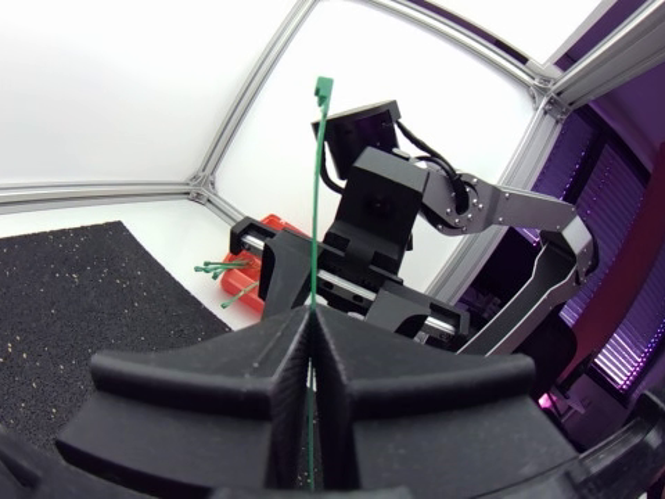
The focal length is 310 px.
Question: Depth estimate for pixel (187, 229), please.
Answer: 68.6 cm from the camera.

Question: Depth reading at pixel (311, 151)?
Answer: Depth: 79.6 cm.

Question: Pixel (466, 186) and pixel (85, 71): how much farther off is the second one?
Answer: 9.5 cm, approximately.

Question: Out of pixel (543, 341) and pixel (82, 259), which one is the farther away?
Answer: Pixel (543, 341) sits farther back.

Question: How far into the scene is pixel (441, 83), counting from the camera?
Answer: The camera is 68.1 cm from pixel (441, 83).

